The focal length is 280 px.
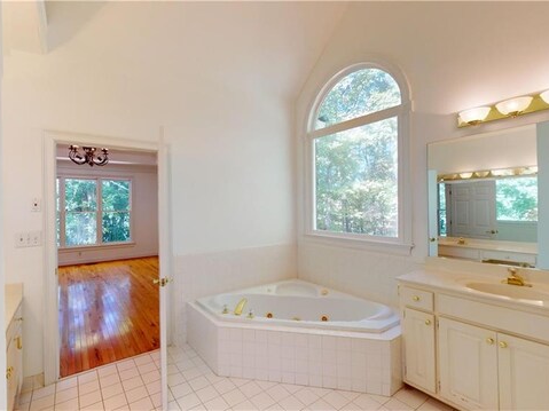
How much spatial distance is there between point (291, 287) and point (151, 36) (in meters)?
2.84

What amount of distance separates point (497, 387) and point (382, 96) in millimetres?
2349

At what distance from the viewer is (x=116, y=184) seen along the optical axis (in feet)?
20.3

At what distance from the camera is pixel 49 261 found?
1.98 m

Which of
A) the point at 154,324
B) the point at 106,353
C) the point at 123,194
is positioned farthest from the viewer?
the point at 123,194

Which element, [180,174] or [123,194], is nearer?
[180,174]

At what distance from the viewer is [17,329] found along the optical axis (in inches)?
64.8

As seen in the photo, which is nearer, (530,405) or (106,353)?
(530,405)

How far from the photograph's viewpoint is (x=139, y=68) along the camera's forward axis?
240cm

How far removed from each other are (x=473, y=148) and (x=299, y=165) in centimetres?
172

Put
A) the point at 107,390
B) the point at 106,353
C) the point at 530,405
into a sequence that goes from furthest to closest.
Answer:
the point at 106,353
the point at 107,390
the point at 530,405

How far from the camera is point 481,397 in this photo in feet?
5.86

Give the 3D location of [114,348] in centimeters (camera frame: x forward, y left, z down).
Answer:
(253, 154, 137)

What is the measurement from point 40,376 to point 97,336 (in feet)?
2.63

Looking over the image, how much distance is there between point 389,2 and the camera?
271 cm

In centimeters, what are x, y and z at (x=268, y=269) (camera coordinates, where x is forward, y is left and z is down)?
(332, 9, 75)

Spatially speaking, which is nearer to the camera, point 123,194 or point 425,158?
point 425,158

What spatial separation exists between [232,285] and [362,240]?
142 centimetres

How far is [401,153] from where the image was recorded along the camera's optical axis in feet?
8.71

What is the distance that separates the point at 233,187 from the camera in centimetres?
307

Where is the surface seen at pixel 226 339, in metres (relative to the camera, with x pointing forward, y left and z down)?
(2.23, 0.40, 1.08)

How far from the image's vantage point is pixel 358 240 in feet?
9.65

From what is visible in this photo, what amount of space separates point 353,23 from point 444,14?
0.84m
